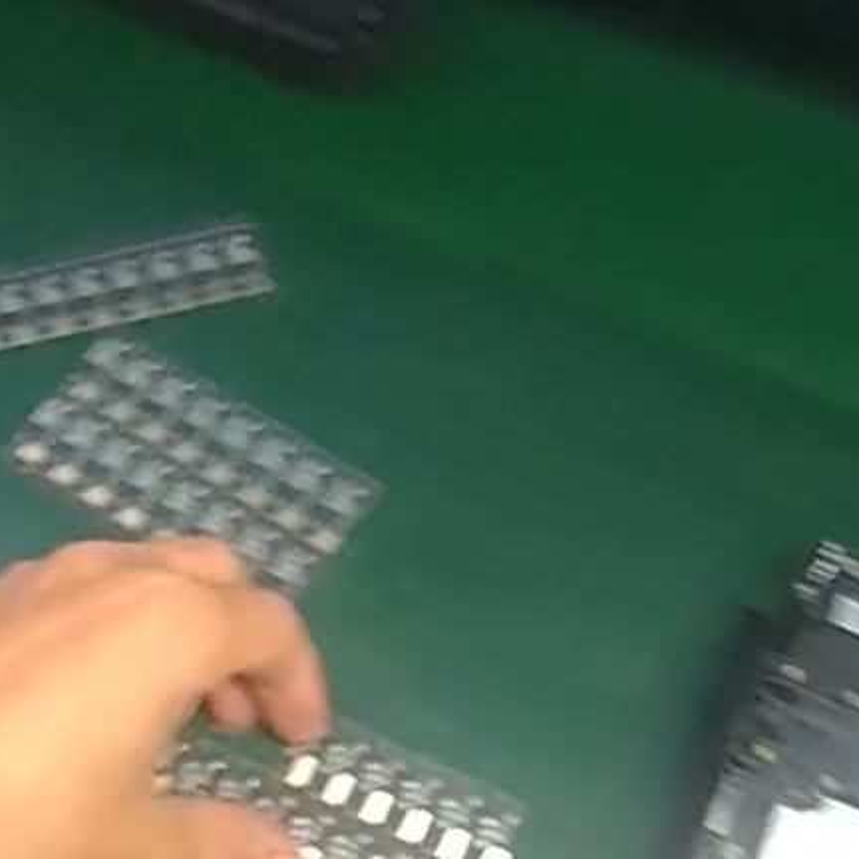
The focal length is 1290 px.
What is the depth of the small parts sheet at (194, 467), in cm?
36.6
